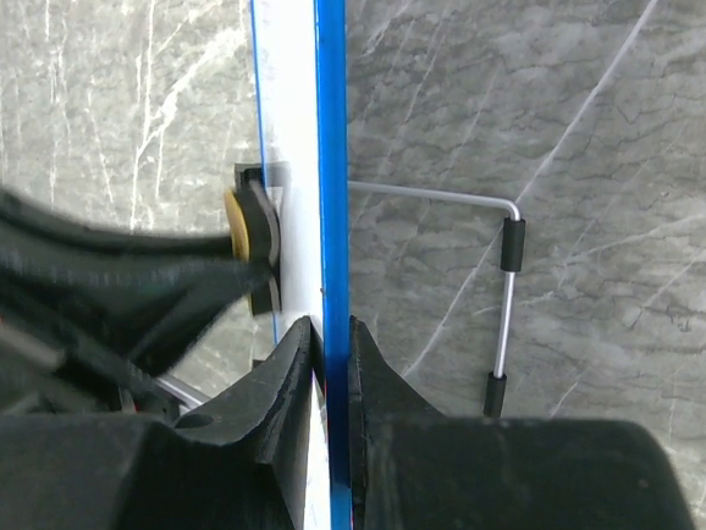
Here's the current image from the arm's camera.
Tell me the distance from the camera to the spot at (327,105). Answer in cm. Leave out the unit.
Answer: 10
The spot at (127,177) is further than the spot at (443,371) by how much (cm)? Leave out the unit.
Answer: 13
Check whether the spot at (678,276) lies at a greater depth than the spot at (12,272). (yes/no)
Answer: yes
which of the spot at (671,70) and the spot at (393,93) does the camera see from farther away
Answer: spot at (393,93)
